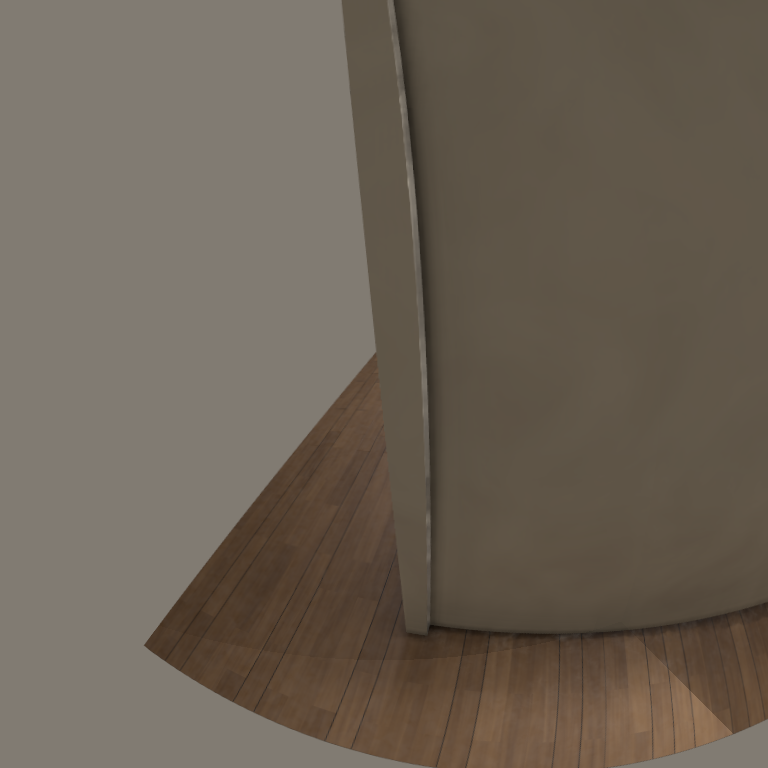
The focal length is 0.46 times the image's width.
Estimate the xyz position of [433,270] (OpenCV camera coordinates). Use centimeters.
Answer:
(8.5, -19.5, 57.8)

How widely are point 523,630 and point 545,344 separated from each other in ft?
3.530

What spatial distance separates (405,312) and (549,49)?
1.777 ft

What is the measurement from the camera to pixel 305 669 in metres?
0.948

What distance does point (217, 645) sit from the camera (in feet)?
3.311

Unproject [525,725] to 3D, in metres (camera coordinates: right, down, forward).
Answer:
(0.449, 1.084, 0.670)

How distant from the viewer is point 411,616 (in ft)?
3.313

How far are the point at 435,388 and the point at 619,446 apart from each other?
1.359 feet

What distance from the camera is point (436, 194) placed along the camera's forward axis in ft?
1.699

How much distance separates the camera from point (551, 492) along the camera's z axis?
0.704 m

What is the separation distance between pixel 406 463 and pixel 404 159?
0.566 m

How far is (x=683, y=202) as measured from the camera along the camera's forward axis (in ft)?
1.263

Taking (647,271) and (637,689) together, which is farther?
(637,689)

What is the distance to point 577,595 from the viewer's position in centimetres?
84.0

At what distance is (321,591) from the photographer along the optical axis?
1.279m

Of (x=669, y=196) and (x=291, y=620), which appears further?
(x=291, y=620)

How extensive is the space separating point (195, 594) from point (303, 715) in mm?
752

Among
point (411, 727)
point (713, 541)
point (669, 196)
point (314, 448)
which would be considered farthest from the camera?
point (314, 448)

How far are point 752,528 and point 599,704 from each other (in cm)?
74.7

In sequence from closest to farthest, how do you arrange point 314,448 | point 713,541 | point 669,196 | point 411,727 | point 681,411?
point 669,196, point 681,411, point 713,541, point 411,727, point 314,448

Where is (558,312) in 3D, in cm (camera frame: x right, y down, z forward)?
(30.0, -12.3, 54.5)

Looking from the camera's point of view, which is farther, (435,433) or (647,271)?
(435,433)

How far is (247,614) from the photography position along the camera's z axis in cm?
116.1
